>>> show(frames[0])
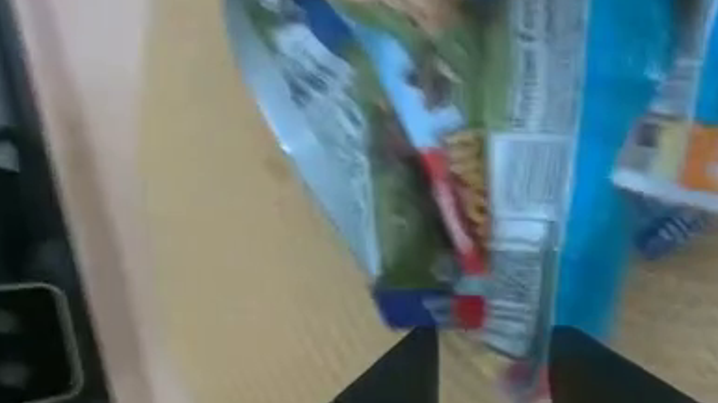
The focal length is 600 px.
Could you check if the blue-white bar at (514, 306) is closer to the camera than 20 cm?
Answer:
Yes
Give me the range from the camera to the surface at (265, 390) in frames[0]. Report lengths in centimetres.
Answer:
19.5
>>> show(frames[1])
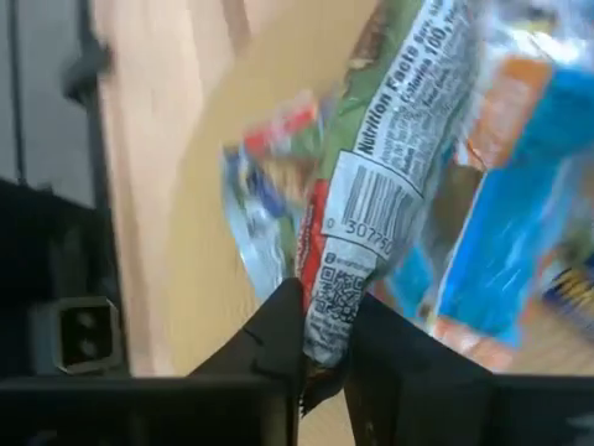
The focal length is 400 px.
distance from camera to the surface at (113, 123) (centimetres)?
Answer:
31.2
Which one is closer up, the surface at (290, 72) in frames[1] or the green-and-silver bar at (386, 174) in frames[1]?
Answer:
green-and-silver bar at (386, 174) in frames[1]
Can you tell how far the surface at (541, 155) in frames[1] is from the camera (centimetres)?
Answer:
14.8
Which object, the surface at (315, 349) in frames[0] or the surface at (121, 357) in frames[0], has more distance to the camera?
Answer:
surface at (121, 357) in frames[0]
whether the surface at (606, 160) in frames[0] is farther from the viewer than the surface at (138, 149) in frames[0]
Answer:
No
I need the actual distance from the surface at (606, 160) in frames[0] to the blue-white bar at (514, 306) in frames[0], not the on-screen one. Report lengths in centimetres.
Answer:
3.3
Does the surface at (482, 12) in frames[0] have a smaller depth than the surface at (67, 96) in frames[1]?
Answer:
Yes
